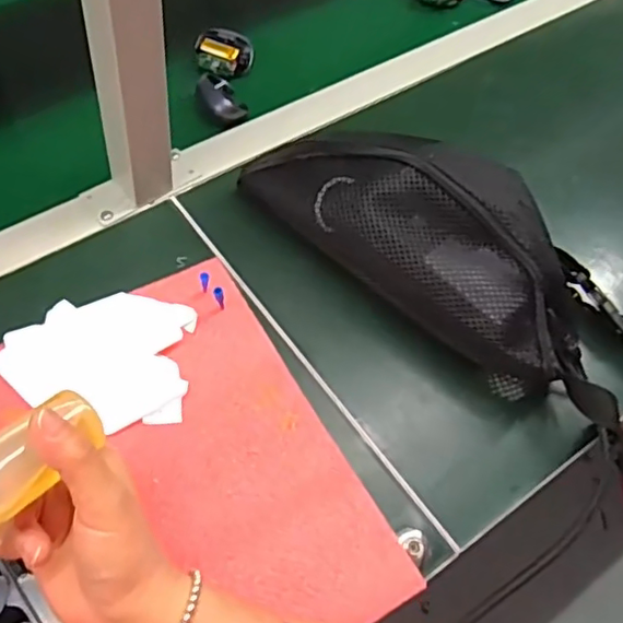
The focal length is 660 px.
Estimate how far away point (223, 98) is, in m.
0.599
